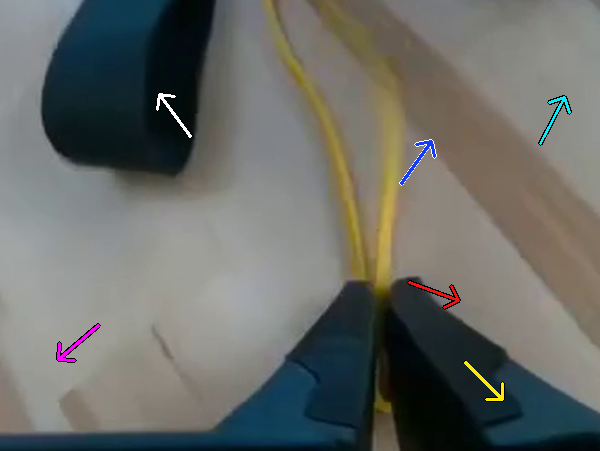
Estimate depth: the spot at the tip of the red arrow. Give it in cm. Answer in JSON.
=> {"estimate_cm": 11}
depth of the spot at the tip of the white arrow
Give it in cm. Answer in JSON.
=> {"estimate_cm": 11}
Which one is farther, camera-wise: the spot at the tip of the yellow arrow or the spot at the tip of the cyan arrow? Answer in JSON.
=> {"estimate": "spot at the tip of the cyan arrow"}
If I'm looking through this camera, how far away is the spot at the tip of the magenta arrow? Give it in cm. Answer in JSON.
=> {"estimate_cm": 12}
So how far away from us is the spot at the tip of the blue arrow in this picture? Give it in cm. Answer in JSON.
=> {"estimate_cm": 11}
